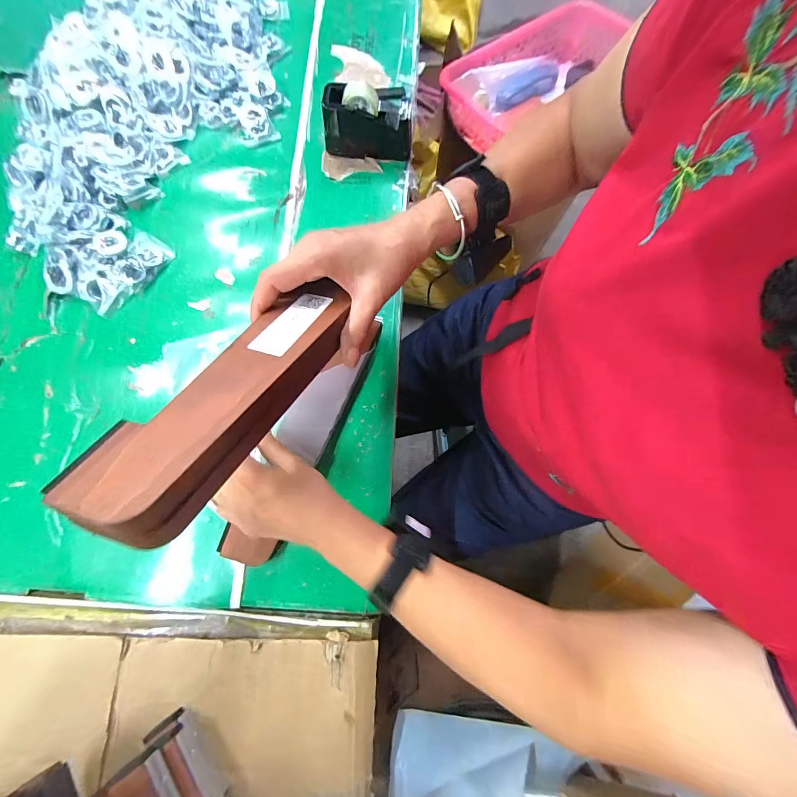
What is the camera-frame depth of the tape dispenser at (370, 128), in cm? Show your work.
Edges: (323, 122), (411, 122)
True size parallel to the image plane ≈ 11.7 cm
Size in the image = 411 - 323 = 88 px
Focal length ≈ 340 px
Depth = focal length * true size / size in the image = 340 * 11.7 / 88 = 45.2 cm
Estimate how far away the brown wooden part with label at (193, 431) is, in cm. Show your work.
Edges: (82, 528), (348, 294)
True size parallel to the image plane ≈ 24.2 cm
Size in the image = sqrt((348 - 82)^2 + (528 - 294)^2) = 354 px
Depth = focal length * true size / size in the image = 340 * 24.2 / 354 = 23.2 cm
